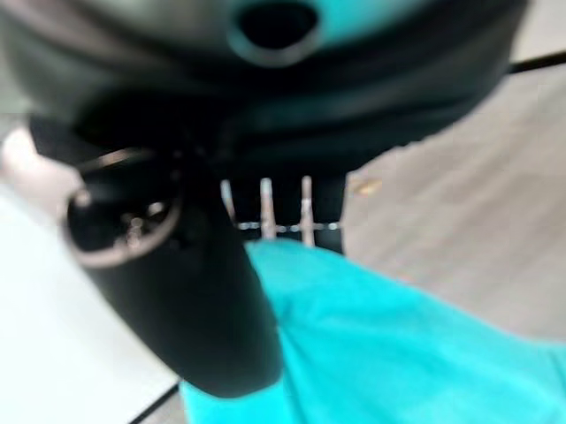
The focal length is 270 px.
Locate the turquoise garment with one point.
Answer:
(371, 344)

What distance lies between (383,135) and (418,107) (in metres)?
0.011

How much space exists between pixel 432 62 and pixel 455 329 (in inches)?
6.32

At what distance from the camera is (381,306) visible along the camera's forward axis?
0.478 ft

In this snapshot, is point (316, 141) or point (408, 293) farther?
point (408, 293)

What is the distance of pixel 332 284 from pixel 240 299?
7.3 cm

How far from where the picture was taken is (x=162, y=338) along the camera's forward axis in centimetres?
5.9

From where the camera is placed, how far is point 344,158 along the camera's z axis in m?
0.085

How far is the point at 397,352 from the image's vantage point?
137mm

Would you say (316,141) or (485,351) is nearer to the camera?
(316,141)

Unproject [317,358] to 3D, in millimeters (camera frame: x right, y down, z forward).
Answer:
(15, 58, 113)

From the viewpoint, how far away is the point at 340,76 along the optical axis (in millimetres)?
61

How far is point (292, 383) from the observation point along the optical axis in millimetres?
103

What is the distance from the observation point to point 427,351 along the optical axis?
152 mm

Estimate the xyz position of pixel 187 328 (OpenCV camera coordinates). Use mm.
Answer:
(-21, 23, 58)

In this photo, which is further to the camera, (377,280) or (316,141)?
(377,280)

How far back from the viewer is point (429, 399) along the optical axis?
4.68 inches

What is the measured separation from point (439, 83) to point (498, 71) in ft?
0.062
